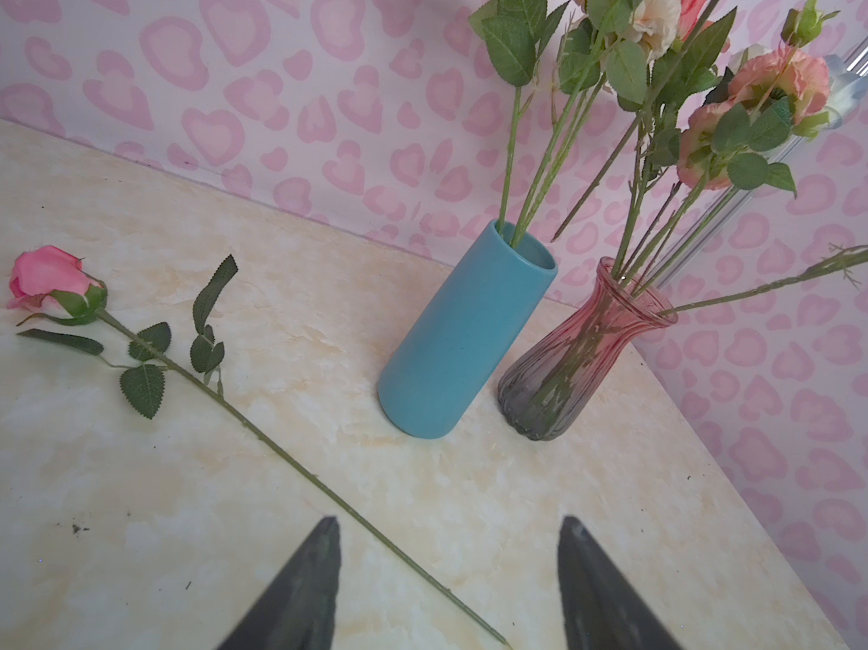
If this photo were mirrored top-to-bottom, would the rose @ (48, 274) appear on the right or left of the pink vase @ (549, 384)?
Left.
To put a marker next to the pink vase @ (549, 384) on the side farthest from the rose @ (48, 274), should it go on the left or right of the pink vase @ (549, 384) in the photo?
Right.
